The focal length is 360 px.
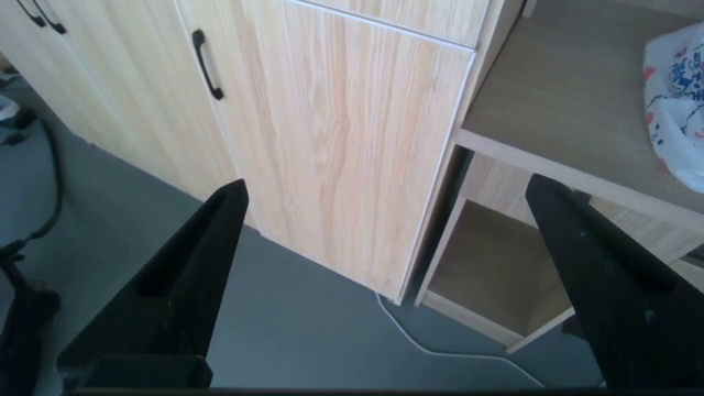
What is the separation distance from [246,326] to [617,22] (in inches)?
41.92

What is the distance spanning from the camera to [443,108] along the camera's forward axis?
46.1cm

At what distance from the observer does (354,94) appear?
1.659 feet

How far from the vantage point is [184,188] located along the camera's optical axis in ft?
3.595

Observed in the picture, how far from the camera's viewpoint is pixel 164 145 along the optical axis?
3.036 ft

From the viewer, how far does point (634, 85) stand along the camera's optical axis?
541 millimetres

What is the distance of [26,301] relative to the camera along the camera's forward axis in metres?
1.000

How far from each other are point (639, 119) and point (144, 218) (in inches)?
50.63

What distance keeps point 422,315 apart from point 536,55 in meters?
0.720

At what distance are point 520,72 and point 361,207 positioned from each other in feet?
1.149

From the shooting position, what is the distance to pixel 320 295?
1.060 metres

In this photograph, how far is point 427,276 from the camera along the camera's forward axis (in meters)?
0.875

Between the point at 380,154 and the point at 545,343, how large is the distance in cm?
79.8

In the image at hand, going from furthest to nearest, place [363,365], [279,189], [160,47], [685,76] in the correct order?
[363,365] → [279,189] → [160,47] → [685,76]

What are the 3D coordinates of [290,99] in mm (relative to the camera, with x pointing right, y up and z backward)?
(-100, 162, -569)

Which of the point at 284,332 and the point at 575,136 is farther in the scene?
the point at 284,332

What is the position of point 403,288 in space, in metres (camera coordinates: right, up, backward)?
(0.118, -0.209, -0.908)

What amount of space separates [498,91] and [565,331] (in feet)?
2.703

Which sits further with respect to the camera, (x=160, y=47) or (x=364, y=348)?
(x=364, y=348)

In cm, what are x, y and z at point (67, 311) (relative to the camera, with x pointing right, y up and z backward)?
(-80.3, -30.0, -101.4)

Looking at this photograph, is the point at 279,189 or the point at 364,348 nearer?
the point at 279,189

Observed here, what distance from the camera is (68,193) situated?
1237mm

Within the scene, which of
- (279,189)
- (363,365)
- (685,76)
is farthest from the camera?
(363,365)
